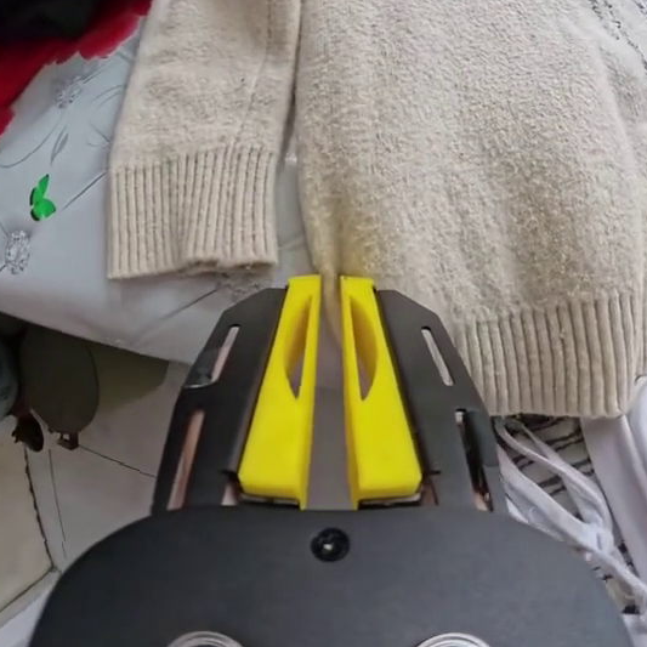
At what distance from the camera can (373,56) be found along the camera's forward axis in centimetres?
15.1

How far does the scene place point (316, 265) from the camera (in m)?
0.157

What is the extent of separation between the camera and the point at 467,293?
156 millimetres

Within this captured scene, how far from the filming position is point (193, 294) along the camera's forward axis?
18.2 cm

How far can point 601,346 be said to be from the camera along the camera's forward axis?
0.140 m

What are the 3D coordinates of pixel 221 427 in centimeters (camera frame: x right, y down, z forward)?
(-2.3, 2.4, 7.4)

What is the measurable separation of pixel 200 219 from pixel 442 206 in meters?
0.126

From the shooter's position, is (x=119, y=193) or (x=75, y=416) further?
(x=75, y=416)

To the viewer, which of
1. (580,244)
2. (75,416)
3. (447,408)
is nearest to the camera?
(447,408)

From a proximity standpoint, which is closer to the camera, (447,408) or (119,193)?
(447,408)

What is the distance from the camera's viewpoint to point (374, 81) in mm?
151

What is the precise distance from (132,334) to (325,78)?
0.189 meters

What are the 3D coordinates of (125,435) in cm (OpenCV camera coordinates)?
(-65.6, 38.6, 100.9)

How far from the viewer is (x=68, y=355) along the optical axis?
58.0 cm

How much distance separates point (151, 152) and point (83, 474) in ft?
4.369

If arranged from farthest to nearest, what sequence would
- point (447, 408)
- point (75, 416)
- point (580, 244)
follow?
point (75, 416)
point (580, 244)
point (447, 408)

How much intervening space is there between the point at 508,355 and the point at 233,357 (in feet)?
0.444

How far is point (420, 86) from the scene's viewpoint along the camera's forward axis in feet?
0.498

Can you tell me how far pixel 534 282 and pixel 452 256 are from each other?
4.5 centimetres

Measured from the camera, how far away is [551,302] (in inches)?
5.80

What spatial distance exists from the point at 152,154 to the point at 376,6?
16.9cm

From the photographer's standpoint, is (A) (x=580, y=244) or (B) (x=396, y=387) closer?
(B) (x=396, y=387)

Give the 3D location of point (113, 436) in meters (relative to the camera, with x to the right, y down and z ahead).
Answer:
(-0.707, 0.398, 1.009)
